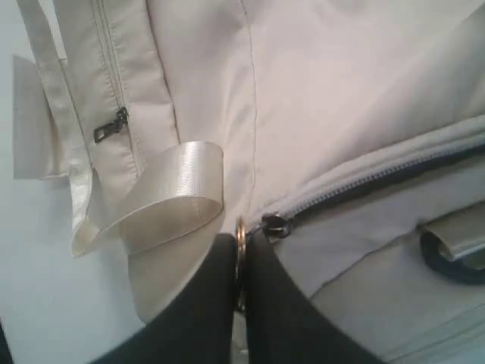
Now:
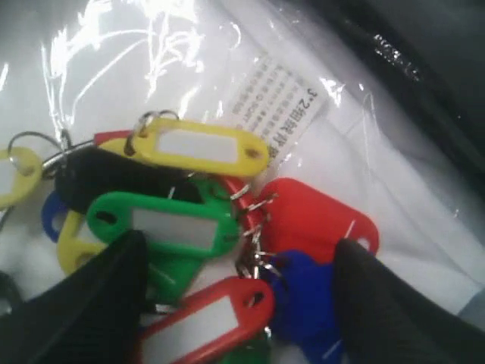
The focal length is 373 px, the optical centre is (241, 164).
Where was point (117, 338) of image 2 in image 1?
on the gripper
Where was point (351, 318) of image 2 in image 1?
on the gripper
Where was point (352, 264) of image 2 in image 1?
on the gripper
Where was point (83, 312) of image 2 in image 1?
on the gripper
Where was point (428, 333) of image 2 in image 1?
on the gripper
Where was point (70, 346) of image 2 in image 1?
on the gripper
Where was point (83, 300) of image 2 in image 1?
on the gripper
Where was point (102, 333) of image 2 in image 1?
on the gripper
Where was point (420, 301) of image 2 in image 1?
on the gripper
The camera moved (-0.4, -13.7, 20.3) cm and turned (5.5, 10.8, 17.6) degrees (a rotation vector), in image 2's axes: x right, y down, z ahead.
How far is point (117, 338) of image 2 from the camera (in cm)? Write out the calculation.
Same point in image 1: it moves with the camera, so can't triangulate
Depth by eye ≈ 9.6 cm
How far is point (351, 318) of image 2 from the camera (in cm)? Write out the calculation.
Same point in image 1: it moves with the camera, so can't triangulate
Depth by eye ≈ 10.3 cm
